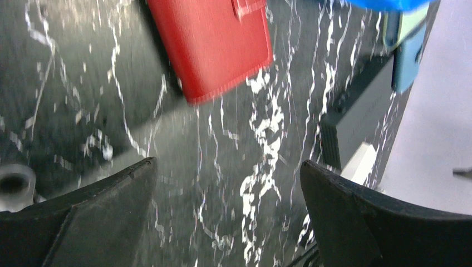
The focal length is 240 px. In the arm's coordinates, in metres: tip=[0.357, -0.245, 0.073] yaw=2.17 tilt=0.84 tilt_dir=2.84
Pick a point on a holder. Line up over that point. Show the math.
Holder: at (214, 44)
Going straight down, the gripper lands at: (183, 138)
Error right in the picture ≈ 0.012 m
Error up in the picture ≈ 0.068 m
Picture right, in the arm's axes = (cos(yaw), sin(yaw)) = (cos(2.17), sin(2.17)) = (-0.564, 0.826)
Picture up, in the arm's axes = (-sin(yaw), cos(yaw)) = (-0.826, -0.564)
Move = error right × picture right + error up × picture up = 0.012 × (-0.564, 0.826) + 0.068 × (-0.826, -0.564) = (-0.063, -0.028) m
Target = tip + move = (0.357, -0.245) + (-0.063, -0.028) = (0.294, -0.273) m
Distance to move = √((-0.063)² + (-0.028)²) = 0.069 m
Already lined up (within 0.02 m)? 0.069 ≥ 0.02, so no
